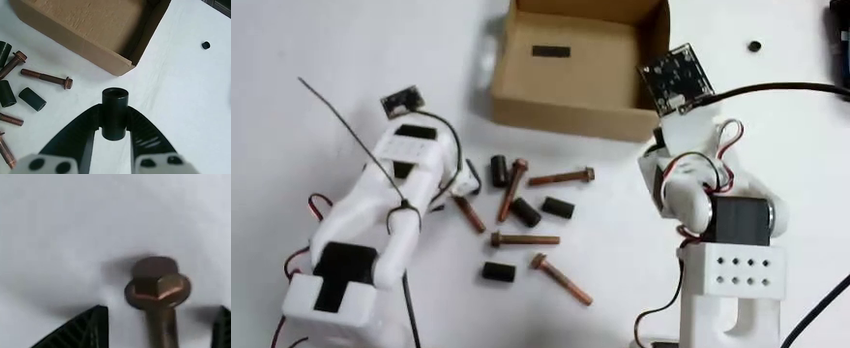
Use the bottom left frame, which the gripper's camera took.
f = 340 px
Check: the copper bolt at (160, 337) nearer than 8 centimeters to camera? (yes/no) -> No
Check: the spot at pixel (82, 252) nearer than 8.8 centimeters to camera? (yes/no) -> No
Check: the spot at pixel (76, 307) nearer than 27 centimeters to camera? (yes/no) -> Yes
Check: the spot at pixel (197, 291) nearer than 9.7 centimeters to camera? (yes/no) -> No
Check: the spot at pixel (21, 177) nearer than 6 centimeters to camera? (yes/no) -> No
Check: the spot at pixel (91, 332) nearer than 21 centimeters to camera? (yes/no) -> Yes
